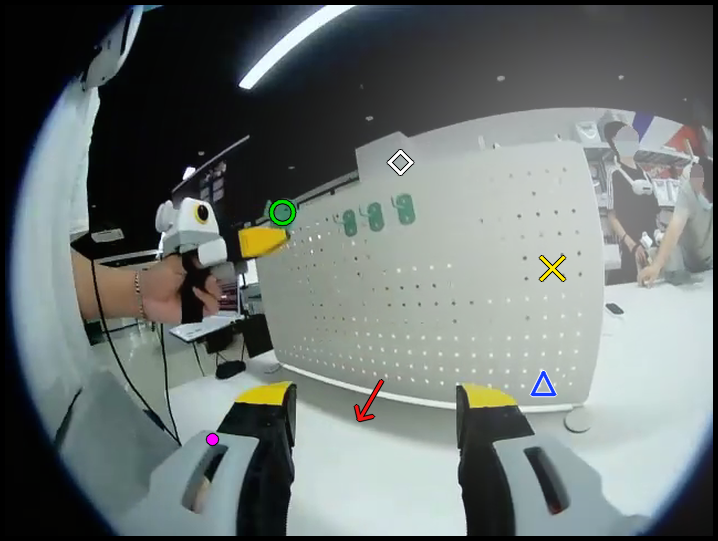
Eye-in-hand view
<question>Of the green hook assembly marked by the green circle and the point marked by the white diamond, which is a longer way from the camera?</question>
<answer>point marked by the white diamond</answer>
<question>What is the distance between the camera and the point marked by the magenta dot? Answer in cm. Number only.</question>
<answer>4.2</answer>
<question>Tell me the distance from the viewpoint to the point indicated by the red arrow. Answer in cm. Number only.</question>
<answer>34.3</answer>
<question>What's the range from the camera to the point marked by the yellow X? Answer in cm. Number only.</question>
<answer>22.9</answer>
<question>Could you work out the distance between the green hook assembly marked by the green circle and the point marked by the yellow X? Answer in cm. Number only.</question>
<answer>32.0</answer>
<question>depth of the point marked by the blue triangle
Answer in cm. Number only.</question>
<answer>24.5</answer>
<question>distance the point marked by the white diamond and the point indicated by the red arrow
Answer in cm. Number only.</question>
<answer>296.3</answer>
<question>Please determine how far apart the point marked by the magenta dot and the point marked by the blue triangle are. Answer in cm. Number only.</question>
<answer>36.9</answer>
